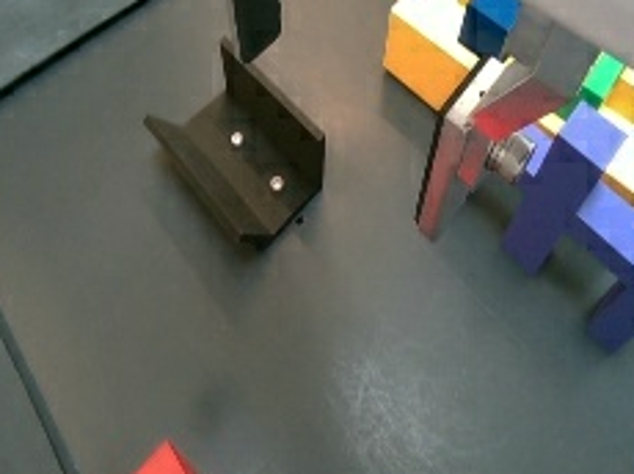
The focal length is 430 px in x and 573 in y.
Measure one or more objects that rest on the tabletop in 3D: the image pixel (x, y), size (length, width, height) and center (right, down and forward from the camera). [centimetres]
black metal bracket: [254, 161]; [12.1, 8.7, 4.7]; [-6.6, -5.8, 34.2] cm

